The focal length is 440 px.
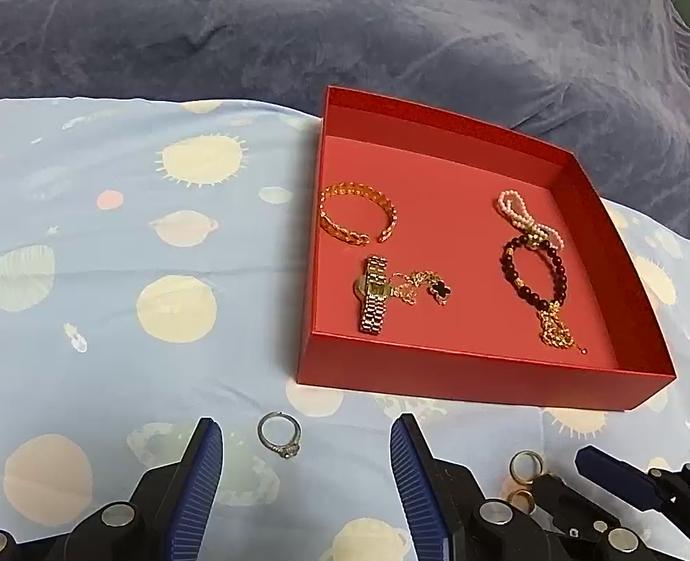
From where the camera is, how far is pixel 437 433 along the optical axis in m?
0.22

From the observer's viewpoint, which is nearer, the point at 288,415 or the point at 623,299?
the point at 288,415

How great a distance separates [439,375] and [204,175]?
215 mm

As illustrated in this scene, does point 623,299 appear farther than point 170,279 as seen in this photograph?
Yes

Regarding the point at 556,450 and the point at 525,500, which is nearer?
the point at 525,500

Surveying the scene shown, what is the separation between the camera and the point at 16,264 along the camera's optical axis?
0.22m

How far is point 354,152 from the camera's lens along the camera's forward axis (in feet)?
1.20

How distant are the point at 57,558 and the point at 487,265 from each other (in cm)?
30.8

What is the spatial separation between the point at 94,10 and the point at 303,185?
67.5 cm

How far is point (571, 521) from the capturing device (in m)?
0.16

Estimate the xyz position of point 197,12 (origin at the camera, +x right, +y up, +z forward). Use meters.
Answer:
(-0.248, 0.483, 0.655)

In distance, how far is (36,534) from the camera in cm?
13.8

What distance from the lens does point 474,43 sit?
2.402ft

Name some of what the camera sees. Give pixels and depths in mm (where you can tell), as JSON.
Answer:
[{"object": "light blue planet-print cloth", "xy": [55, 304], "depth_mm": 213}, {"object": "gold bangle", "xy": [357, 211]}, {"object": "silver ring", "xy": [280, 434]}, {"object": "dark bead bracelet", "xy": [534, 271]}, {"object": "red tray", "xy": [478, 372], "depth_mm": 211}, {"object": "gold watch", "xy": [373, 304], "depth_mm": 254}]

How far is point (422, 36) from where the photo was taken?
2.340ft

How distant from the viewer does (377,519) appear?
18.6 centimetres

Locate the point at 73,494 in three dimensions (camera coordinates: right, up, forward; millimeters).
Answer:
(-121, -95, 155)

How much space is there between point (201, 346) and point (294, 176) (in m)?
0.16
